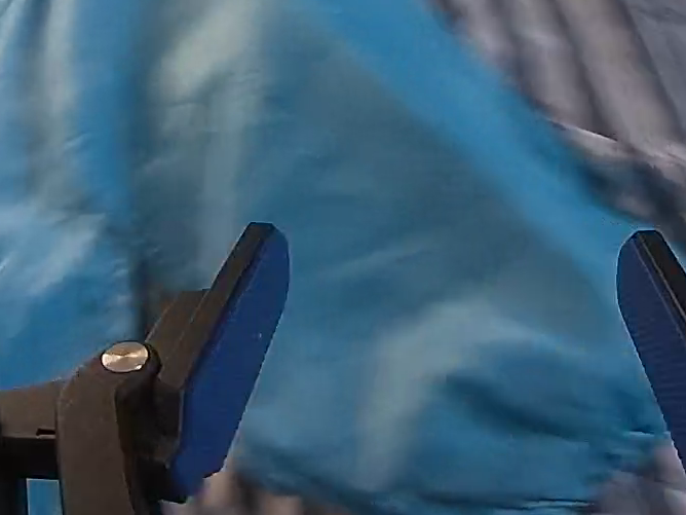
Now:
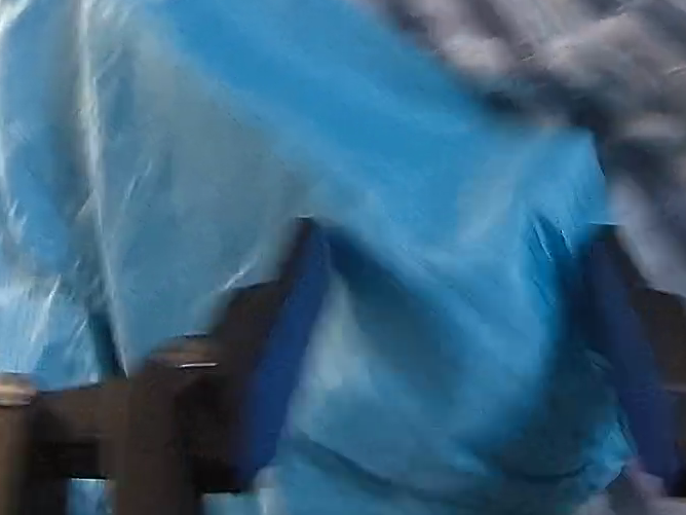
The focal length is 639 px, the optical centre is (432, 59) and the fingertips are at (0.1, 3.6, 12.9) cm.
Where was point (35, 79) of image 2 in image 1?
[119, 31]
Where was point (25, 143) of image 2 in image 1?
[104, 88]
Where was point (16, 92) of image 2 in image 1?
[102, 34]
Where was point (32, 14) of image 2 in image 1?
out of view
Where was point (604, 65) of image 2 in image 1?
out of view
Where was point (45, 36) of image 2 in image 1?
out of view
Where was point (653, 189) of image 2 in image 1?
out of view
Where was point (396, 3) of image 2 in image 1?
[525, 89]
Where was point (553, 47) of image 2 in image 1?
[650, 151]
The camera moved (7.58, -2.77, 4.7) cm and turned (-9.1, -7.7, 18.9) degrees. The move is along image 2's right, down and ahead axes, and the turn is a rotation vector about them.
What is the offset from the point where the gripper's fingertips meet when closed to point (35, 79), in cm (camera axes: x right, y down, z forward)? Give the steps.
In image 1: (119, 31)
Lens distortion: too large to triangulate
Depth by eye ≈ 26.7 cm
Right of the camera ≈ -19.3 cm
Down from the camera ≈ 1.0 cm
From the fingertips = (right, down, depth) − fingertips = (-19.3, 1.0, 26.7) − (0.1, 3.6, 12.9) = (-19.4, -2.6, 13.8) cm
Between the fingers? no
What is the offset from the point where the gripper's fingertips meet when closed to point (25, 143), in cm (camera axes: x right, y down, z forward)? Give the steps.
In image 1: (104, 88)
Lens distortion: too large to triangulate
Depth by eye ≈ 24.8 cm
Right of the camera ≈ -18.7 cm
Down from the camera ≈ 3.8 cm
From the fingertips = (right, down, depth) − fingertips = (-18.7, 3.8, 24.8) − (0.1, 3.6, 12.9) = (-18.8, 0.2, 11.9) cm
Between the fingers? no
